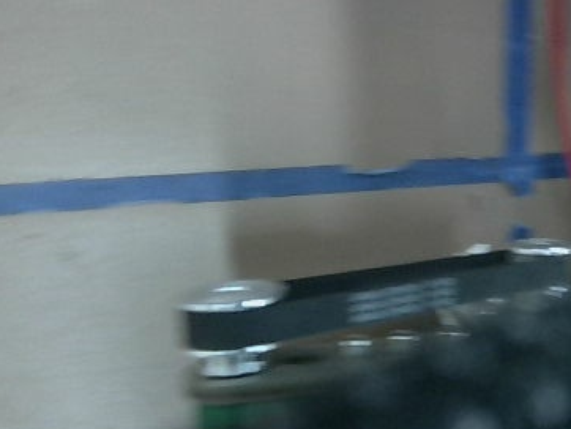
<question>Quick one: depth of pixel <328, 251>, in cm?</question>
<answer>26.2 centimeters.</answer>
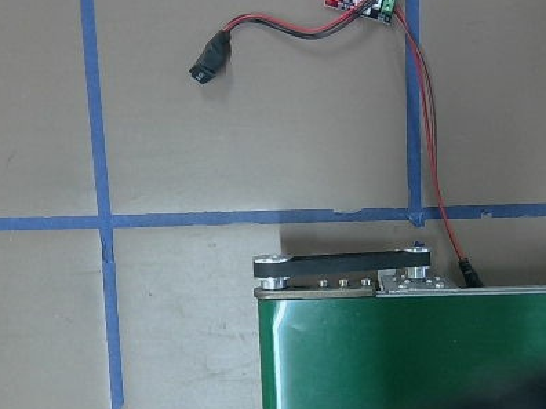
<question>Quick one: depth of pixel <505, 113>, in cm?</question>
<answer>47.0 centimeters.</answer>
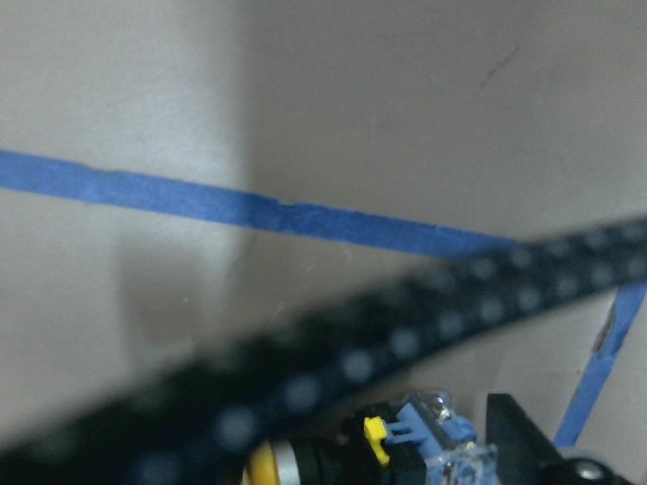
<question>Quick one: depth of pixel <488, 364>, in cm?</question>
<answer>16.2 centimeters.</answer>
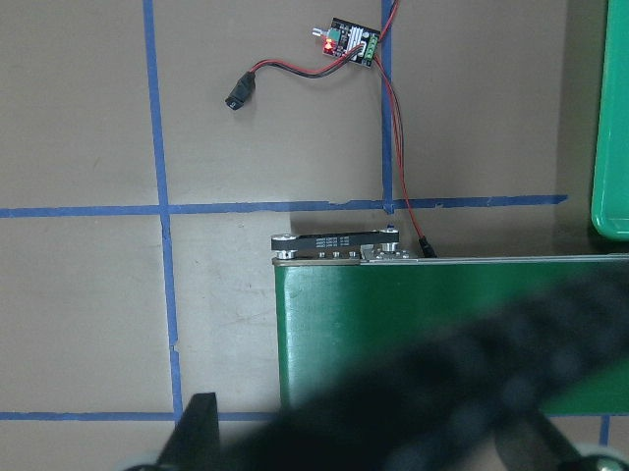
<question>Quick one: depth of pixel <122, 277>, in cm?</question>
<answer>50.4 centimeters.</answer>
